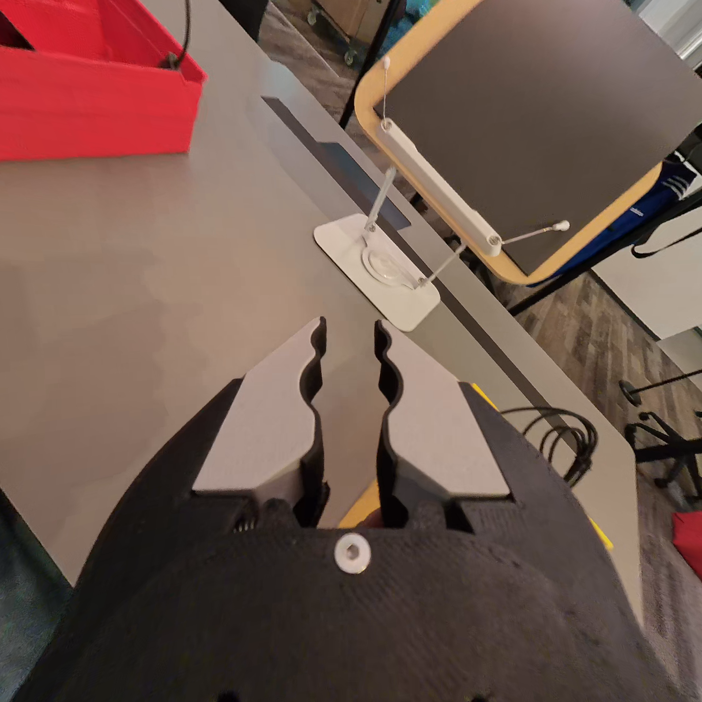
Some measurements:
**Question:** Is the white stand at <376, 270> farther from the camera than the dark board at <532, 114>, or is it the other way around?
**Answer:** the white stand

**Question:** Where along the depth axis is the red bin at <95, 114>, counting from the camera?
**Answer:** 310 mm

**Question:** For this image, determine the depth of the spot at <650, 6>.
**Answer:** 2308 mm

**Question:** Relative to the spot at <56, 78>, how far back does the spot at <280, 6> sit?
**Answer:** 2735 mm

**Question:** At what distance from the camera does the spot at <218, 219> appear?
**Answer:** 395 mm

